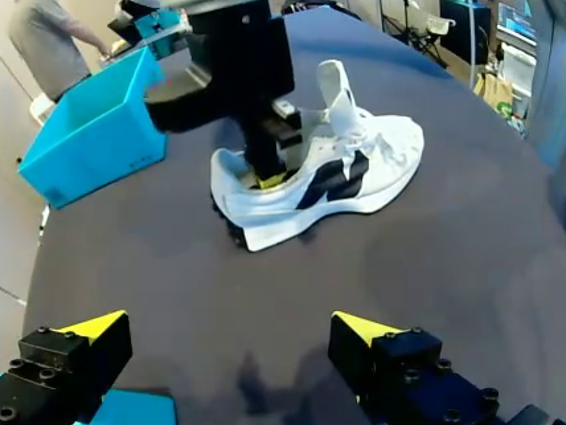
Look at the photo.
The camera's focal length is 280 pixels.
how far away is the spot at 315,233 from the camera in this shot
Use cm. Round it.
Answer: Approximately 34 cm.
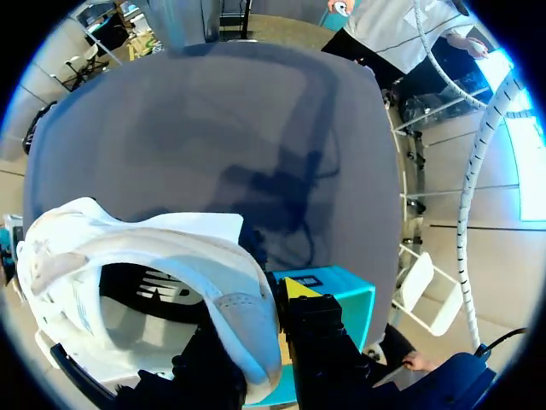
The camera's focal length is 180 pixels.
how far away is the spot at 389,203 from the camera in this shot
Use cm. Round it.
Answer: Approximately 43 cm.
